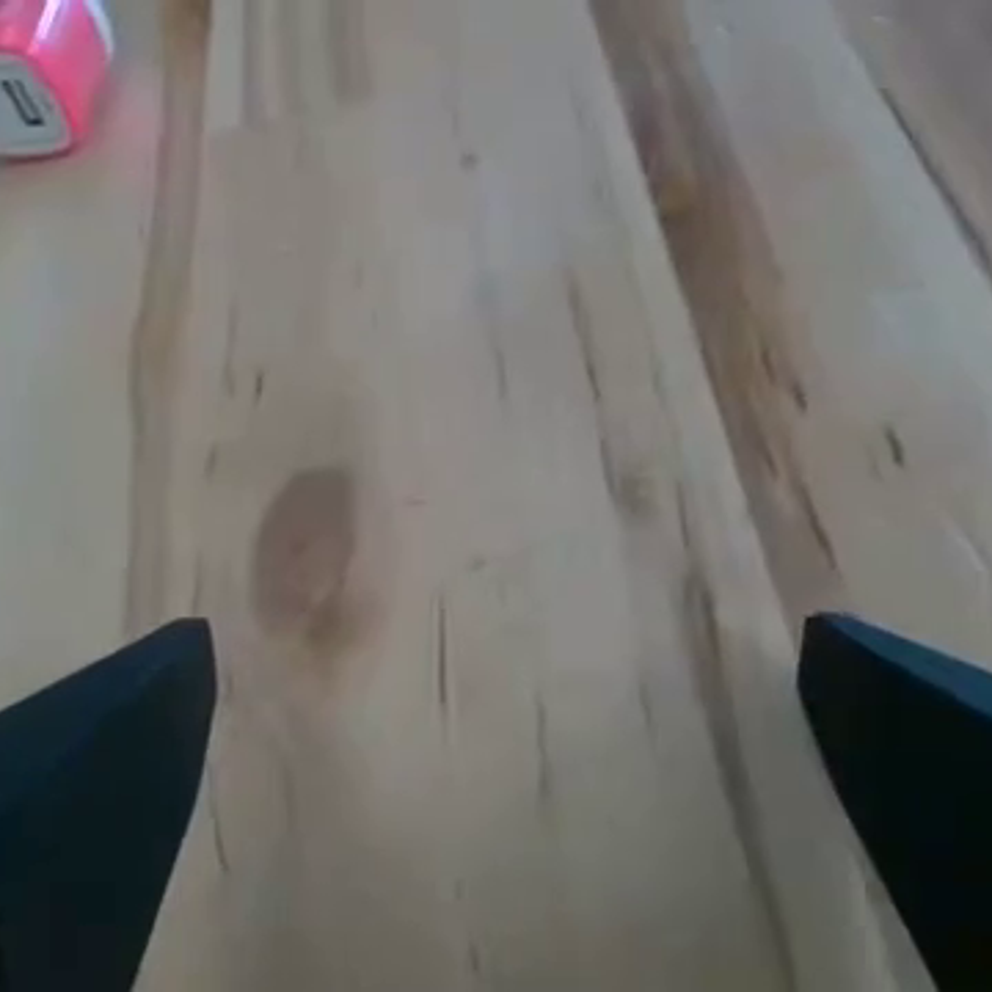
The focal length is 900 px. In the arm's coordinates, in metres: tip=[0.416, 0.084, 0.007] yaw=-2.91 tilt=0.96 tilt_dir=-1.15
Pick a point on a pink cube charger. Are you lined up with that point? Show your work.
Pink cube charger: pixel (17, 53)
Spot straight below the gripper: (546, 683)
Offset right in the image: about -0.094 m
Offset up in the image: about 0.131 m
Image right, in the arm's axes = (cos(yaw), sin(yaw)) = (cos(-2.91), sin(-2.91)) = (-0.973, -0.230)
Image up, in the arm's axes = (-sin(yaw), cos(yaw)) = (0.230, -0.973)
Move = offset right * image right + offset up * image up = -0.094 * (-0.973, -0.230) + 0.131 * (0.230, -0.973) = (0.122, -0.106) m
New position = tip + move = (0.416, 0.084) + (0.122, -0.106) = (0.538, -0.022) m
Distance to move = sqrt(0.122^2 + (-0.106)^2) = 0.162 m
Lined up (within 0.02 m)? 0.162 >= 0.02, so no
